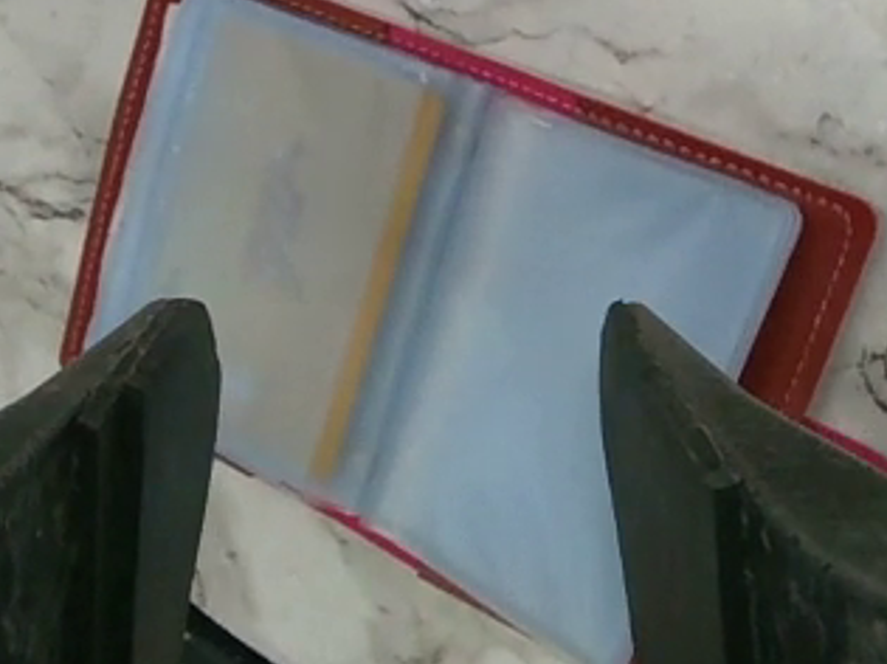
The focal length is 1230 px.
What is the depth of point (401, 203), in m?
0.24
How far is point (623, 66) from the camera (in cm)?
23.0
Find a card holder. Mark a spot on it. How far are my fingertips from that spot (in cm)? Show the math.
Where the fingertips would meet: at (403, 331), depth: about 14.9 cm
Card holder: at (409, 209), depth: about 24.3 cm
Ahead = object depth - fingertip depth = 24.3 - 14.9 = 9.4 cm
Right of the fingertips: about -0.2 cm
Down from the fingertips: about -1.2 cm
Straight-line distance = sqrt(ahead^2 + right^2 + down^2) = sqrt(9.4^2 + (-0.2)^2 + (-1.2)^2) = 9.5 cm
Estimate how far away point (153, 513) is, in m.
0.12
